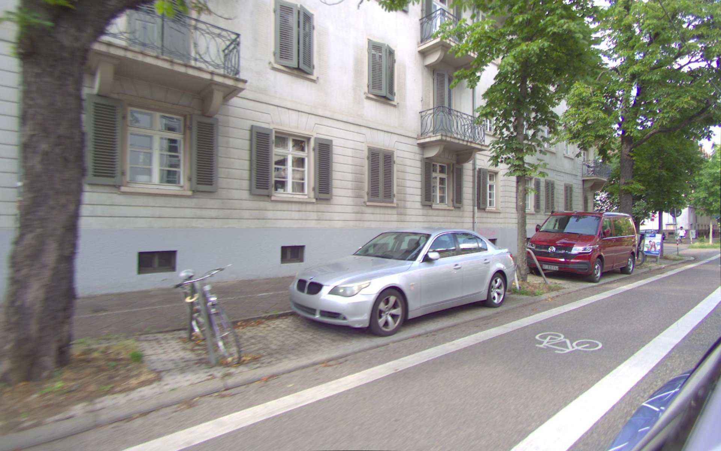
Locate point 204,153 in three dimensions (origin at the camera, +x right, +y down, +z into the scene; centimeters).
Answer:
(-346, -148, 849)

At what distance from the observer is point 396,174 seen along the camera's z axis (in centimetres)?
1265

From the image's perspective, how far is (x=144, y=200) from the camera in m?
7.80

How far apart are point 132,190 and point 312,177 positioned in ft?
14.7

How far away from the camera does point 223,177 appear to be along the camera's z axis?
884cm

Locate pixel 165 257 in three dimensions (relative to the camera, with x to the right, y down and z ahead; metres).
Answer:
(-4.16, 0.76, 8.15)

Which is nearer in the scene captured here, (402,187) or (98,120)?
(98,120)

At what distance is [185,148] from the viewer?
8338 millimetres

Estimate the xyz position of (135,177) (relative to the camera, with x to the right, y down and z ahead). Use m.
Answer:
(-4.72, -0.90, 8.00)

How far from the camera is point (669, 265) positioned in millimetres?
15289

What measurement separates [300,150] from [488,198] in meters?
9.54

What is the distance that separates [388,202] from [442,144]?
2.88m

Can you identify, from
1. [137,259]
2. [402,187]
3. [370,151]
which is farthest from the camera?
[402,187]

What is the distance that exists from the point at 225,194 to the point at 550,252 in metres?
9.84

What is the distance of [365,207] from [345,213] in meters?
0.85

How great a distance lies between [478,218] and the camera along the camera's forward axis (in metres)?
15.9

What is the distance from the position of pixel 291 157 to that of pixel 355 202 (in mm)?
2431

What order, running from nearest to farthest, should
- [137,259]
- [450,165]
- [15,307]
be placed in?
[15,307] → [137,259] → [450,165]

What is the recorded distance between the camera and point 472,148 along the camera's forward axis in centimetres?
1428

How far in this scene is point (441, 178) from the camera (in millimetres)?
15156

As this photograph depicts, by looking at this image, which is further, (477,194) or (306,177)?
(477,194)

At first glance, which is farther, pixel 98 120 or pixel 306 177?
pixel 306 177

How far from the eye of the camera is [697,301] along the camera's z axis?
7744 millimetres
